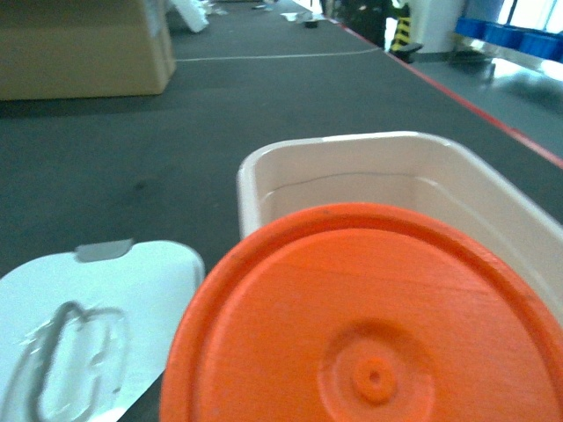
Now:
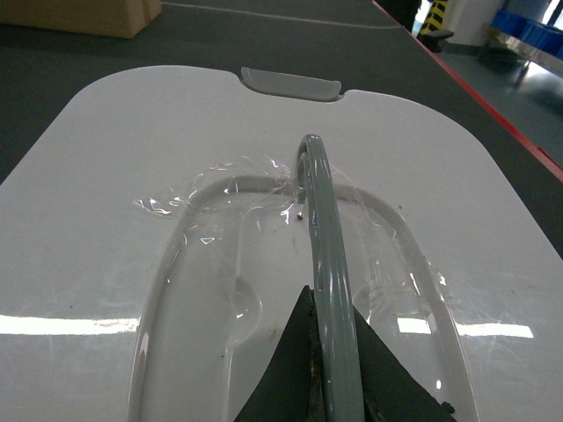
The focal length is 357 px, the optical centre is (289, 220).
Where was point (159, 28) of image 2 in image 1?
[179, 82]
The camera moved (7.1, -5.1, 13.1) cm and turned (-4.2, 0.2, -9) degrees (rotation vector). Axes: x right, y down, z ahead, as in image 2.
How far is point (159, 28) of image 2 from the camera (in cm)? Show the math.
Same point in image 1: (179, 82)
Lens distortion: small
Without the rotation = (179, 82) rotated by (4.2, -0.2, 9) degrees = (200, 35)
Shift in x = 200 - 159 = 41 px
Pixels from centre = 200 - 289 = -89 px
Depth = (focal length * move right - pixels from centre * move ahead) / shift = (357 * 7.1 - (-89) * 13.1) / 41 = (2534.7 - (-1165.9)) / 41 = 3700.6 / 41 = 90.3 cm
